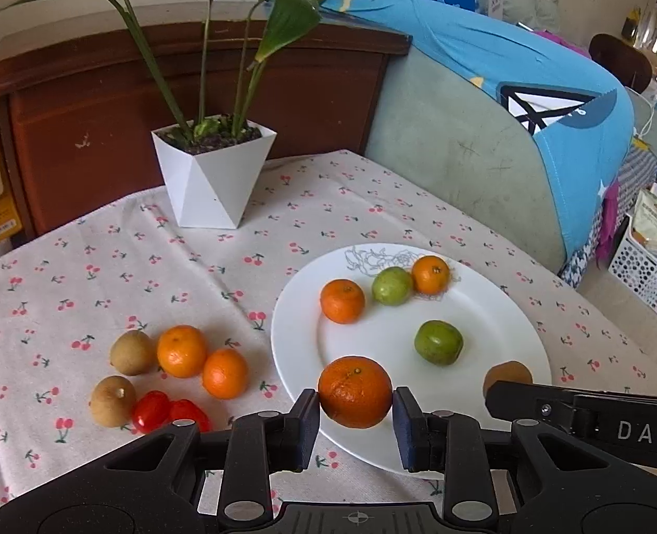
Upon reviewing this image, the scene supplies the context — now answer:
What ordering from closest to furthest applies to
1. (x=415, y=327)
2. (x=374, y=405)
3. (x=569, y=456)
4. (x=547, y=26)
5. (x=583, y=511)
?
(x=583, y=511)
(x=569, y=456)
(x=374, y=405)
(x=415, y=327)
(x=547, y=26)

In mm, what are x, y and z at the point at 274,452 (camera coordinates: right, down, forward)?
(-16, 50, 98)

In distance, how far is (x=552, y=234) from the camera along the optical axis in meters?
0.401

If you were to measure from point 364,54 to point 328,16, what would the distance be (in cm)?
9.2

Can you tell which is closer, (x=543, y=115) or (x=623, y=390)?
(x=623, y=390)

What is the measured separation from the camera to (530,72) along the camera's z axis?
0.354 metres

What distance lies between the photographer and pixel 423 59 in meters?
0.452

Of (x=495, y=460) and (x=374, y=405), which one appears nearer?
(x=495, y=460)

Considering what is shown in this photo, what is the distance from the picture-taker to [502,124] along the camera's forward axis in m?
0.404

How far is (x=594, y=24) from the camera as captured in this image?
4.846ft

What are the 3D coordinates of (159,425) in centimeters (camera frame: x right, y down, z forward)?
(-9.4, 8.3, 18.5)

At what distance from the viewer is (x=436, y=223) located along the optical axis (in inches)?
16.09

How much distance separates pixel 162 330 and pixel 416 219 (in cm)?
27.9

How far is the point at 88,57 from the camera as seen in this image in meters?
0.232

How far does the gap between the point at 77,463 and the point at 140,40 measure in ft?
0.976

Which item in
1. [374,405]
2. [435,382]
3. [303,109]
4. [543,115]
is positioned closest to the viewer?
[374,405]

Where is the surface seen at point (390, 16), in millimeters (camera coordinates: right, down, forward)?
(78, -356, 463)

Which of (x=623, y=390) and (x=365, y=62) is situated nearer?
(x=623, y=390)

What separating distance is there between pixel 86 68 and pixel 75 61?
1.2 cm

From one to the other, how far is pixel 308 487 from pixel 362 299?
0.131 metres

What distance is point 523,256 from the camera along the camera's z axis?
38.3cm

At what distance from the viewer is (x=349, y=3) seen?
0.503 metres

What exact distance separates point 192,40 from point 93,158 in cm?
13.7
